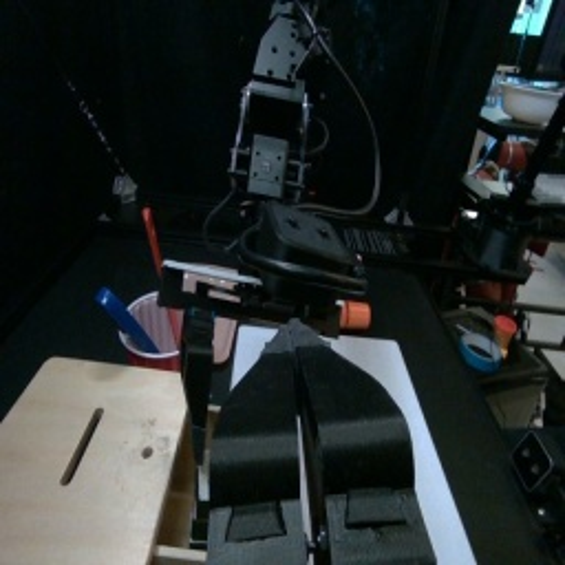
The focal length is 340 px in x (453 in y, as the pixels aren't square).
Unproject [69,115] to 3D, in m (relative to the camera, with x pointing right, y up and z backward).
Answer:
(-0.418, 0.254, -0.660)

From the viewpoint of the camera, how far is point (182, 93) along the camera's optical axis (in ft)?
2.67

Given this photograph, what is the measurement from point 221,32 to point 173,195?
1.042 feet

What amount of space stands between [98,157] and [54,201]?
166mm

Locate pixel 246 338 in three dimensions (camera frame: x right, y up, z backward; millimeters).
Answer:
(-58, -59, -539)

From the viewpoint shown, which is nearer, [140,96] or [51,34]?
[51,34]

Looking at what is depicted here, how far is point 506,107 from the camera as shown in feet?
3.06

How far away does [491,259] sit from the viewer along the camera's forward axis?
71.5 centimetres

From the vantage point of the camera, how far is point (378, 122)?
81.6cm

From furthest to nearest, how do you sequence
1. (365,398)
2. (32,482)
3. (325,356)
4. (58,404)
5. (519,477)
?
(519,477) → (58,404) → (32,482) → (325,356) → (365,398)

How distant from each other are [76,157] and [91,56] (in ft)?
0.56

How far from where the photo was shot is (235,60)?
784mm

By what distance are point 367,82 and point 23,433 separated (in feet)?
2.60

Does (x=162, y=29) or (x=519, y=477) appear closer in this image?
(x=519, y=477)

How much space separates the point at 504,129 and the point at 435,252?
325 millimetres

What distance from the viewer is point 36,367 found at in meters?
0.47

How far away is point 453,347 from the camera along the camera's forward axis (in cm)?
56.7

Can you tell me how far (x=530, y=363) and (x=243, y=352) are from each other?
0.68 m

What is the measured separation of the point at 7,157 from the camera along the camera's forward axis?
526mm

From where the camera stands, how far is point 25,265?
0.58 metres

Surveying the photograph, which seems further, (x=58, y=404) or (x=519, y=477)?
(x=519, y=477)

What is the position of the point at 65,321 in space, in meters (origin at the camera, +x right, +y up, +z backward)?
(-0.350, -0.039, -0.541)

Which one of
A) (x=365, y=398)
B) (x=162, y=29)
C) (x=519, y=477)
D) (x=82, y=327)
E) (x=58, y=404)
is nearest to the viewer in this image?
(x=365, y=398)
